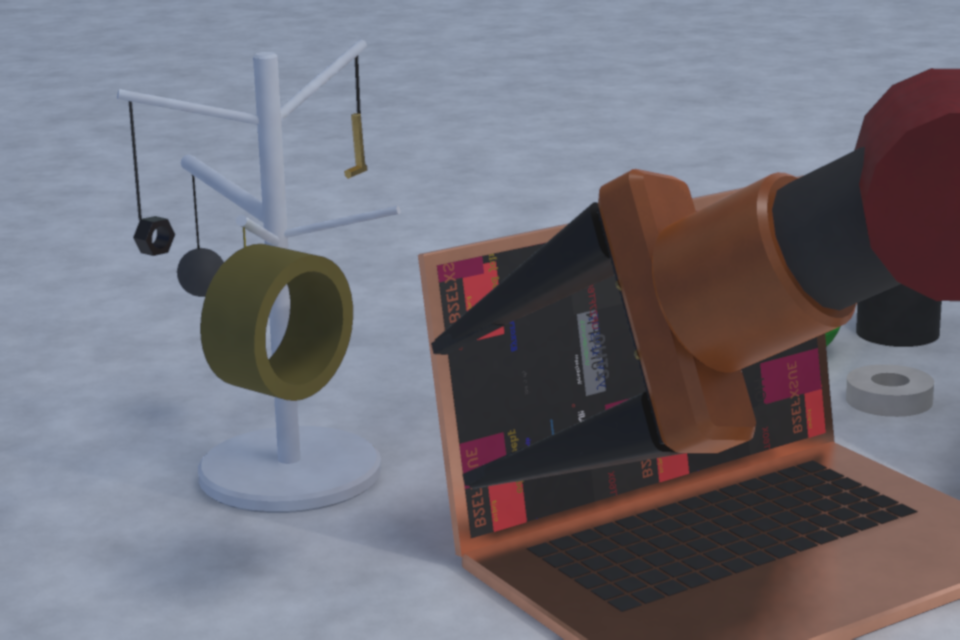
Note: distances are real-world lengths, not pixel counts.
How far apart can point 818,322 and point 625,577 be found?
0.495 metres

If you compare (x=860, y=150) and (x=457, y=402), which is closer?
(x=860, y=150)

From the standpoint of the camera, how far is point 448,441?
1.274 metres

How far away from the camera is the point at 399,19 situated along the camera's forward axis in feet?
10.930

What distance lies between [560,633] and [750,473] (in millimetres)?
274

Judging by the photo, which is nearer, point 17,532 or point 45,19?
point 17,532

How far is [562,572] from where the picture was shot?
1258mm

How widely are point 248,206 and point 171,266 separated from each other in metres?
0.590

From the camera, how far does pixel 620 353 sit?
1343 millimetres

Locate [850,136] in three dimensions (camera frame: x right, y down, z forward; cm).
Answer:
(48.6, -24.1, 244.2)

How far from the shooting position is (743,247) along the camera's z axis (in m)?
0.784

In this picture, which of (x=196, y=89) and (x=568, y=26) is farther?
(x=568, y=26)

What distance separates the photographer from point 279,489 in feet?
4.564

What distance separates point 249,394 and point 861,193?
3.107ft

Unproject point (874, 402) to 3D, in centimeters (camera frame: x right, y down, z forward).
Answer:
(32.6, 6.8, 153.7)

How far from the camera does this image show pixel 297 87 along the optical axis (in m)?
2.804

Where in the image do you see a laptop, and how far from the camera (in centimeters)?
(675, 520), 133.1 centimeters

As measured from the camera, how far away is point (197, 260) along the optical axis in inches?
58.69
